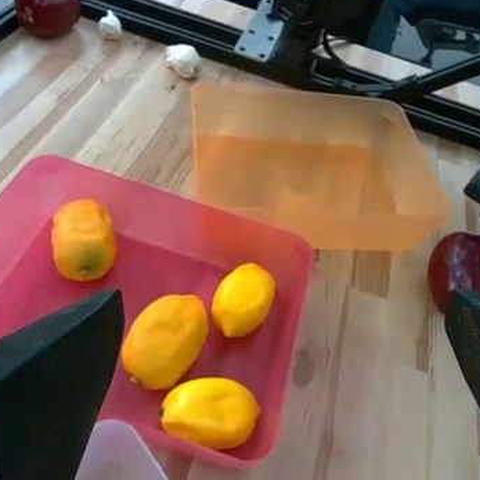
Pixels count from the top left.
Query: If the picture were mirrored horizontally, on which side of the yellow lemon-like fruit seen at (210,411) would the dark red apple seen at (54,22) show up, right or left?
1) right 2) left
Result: 1) right
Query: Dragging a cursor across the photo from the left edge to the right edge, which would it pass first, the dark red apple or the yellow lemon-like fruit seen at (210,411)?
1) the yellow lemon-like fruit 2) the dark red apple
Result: 2) the dark red apple
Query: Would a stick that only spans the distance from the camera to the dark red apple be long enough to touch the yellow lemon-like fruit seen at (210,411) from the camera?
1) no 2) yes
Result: 2) yes
